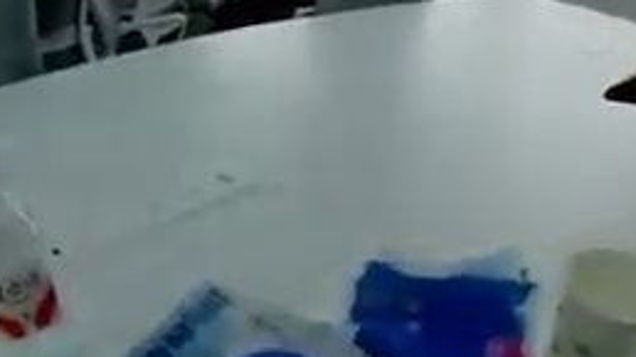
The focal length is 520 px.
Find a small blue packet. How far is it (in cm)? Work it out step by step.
Pixel: (444, 316)
Opposite edges: (351, 308), (528, 317)
Apparent size = √((528 - 351)² + (317 - 308)²) = 177 px
Real size ≈ 12.8 cm
Depth = focal length · real size / apparent size = 520 · 12.8 / 177 = 37.6 cm
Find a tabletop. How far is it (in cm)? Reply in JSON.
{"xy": [373, 89], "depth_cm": 81.2}
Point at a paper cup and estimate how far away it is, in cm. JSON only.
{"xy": [607, 316], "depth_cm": 28.5}
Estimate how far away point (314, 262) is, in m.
0.433
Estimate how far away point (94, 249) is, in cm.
41.7
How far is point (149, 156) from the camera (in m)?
0.582
